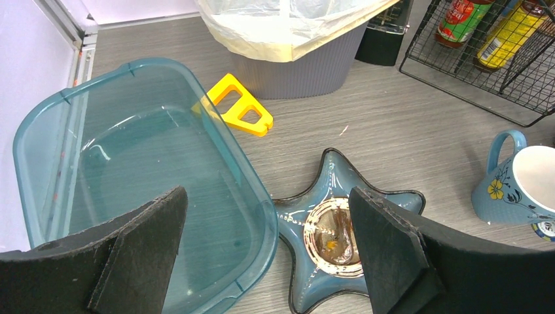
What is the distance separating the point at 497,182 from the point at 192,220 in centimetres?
39.6

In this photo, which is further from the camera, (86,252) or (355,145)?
(355,145)

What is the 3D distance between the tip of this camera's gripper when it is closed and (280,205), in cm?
22.9

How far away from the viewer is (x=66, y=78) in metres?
0.56

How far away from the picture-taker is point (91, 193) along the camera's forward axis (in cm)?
42.1

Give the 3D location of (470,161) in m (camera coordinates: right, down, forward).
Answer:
(0.299, 0.006, 0.433)

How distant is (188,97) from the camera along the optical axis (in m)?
0.44

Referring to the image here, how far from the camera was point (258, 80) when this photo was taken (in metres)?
0.45

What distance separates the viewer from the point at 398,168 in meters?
0.43

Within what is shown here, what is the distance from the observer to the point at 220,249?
1.256 ft

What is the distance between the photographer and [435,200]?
406mm

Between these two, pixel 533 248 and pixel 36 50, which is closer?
pixel 533 248

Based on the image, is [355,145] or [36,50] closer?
[355,145]

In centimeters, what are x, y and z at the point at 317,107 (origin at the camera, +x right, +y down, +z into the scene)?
(6.8, -8.5, 48.1)

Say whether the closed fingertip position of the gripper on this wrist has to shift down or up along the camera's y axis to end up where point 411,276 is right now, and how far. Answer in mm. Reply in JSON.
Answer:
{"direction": "down", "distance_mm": 18}

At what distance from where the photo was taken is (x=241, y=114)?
1.526ft

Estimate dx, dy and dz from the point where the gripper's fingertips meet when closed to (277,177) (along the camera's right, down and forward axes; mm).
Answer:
(3, 12, 277)

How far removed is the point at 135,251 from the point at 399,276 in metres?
0.09

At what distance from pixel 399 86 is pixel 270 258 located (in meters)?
0.38

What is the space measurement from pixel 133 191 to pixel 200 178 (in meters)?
0.10

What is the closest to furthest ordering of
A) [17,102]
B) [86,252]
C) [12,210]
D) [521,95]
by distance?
[86,252] → [12,210] → [17,102] → [521,95]

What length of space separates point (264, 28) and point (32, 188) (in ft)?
1.10

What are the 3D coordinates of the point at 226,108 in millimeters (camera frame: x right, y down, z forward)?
(-86, -83, 479)

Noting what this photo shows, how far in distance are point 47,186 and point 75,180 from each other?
0.164 ft

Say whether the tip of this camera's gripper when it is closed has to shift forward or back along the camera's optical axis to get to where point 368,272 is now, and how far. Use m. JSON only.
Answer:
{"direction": "back", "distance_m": 0.028}

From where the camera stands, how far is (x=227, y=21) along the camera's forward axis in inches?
12.11

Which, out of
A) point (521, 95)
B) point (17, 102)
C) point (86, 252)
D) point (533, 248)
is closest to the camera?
point (86, 252)
